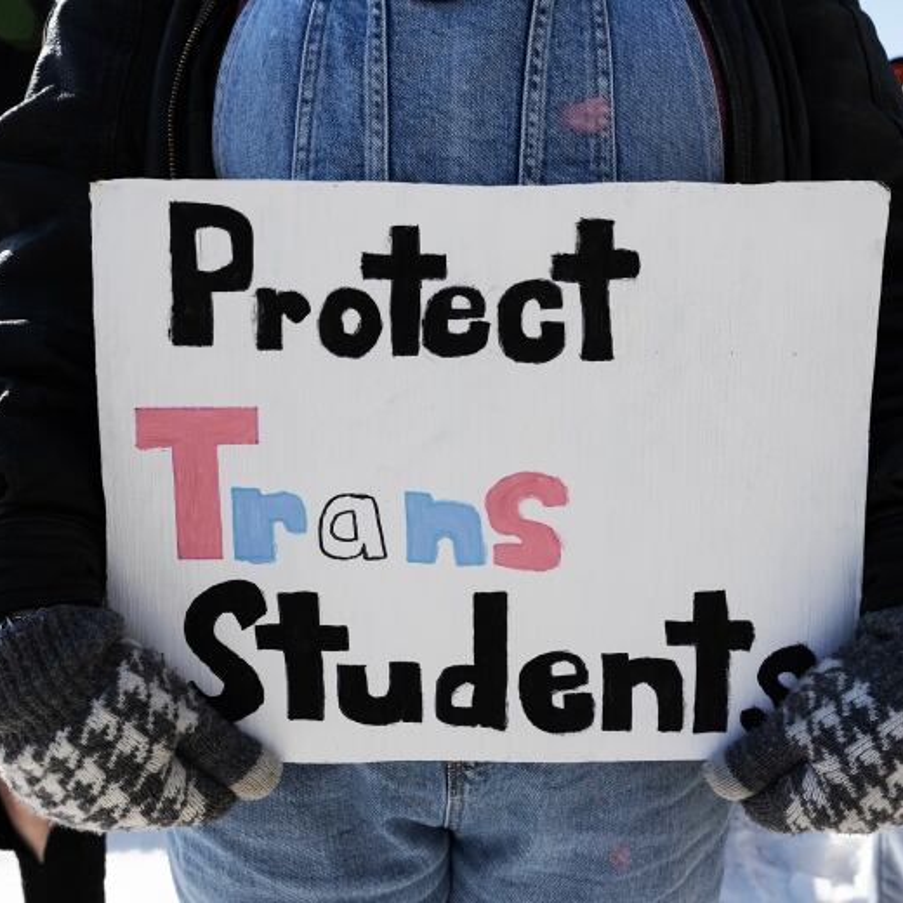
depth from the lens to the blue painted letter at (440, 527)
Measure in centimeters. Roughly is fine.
115 cm
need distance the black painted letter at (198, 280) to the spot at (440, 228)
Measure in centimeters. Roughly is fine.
15 cm
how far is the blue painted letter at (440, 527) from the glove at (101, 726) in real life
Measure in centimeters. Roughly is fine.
24 cm
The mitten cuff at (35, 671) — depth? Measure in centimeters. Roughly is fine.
105 cm
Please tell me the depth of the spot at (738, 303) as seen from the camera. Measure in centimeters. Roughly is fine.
113 cm
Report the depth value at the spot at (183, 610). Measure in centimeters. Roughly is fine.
115 cm
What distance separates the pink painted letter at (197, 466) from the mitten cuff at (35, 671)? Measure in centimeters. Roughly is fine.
17 cm
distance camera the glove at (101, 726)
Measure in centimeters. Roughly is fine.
107 cm
